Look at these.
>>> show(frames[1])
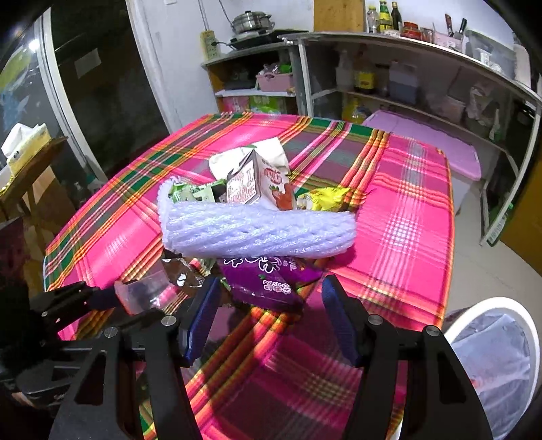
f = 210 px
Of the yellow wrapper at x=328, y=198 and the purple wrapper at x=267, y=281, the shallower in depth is the purple wrapper.
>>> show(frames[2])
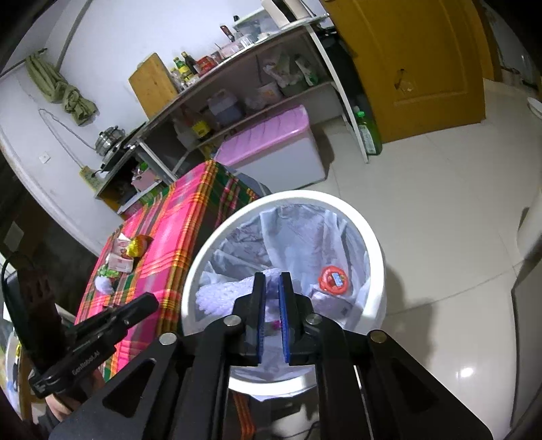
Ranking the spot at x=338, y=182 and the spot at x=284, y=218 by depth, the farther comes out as the spot at x=338, y=182.
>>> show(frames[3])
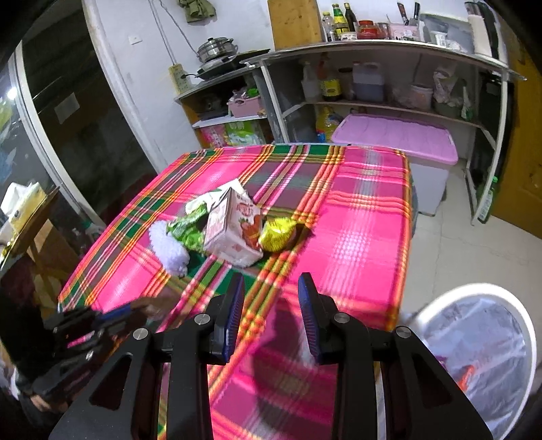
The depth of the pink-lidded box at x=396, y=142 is 643 millimetres.
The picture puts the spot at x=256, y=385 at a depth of 132 millimetres.
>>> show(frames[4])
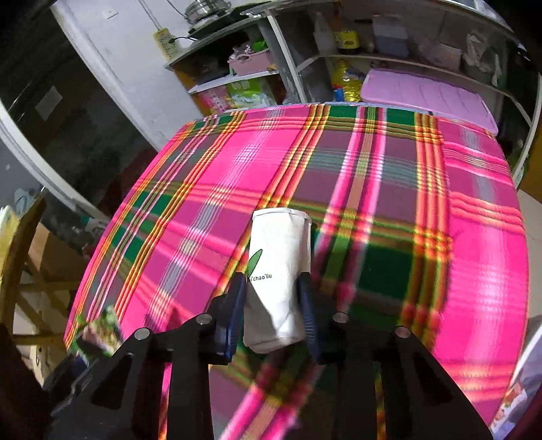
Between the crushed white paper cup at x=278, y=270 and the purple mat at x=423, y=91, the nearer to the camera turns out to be the crushed white paper cup.
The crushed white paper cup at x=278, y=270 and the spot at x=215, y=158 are 217 millimetres apart.
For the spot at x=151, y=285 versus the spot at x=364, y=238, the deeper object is the spot at x=151, y=285.
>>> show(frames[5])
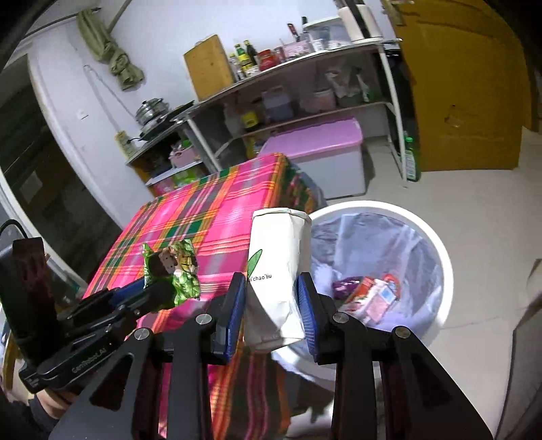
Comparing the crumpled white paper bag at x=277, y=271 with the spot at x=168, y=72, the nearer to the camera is the crumpled white paper bag at x=277, y=271.
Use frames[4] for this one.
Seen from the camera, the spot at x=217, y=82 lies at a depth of 910 millimetres.
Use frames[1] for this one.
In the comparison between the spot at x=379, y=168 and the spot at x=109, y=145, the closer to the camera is the spot at x=379, y=168.
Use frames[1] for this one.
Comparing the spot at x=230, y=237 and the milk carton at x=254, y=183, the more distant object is the milk carton at x=254, y=183.
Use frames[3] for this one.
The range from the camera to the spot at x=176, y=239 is 238 millimetres.
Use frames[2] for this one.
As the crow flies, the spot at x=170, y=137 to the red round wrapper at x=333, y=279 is 1318 millimetres.
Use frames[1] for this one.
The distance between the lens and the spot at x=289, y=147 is 292 millimetres.
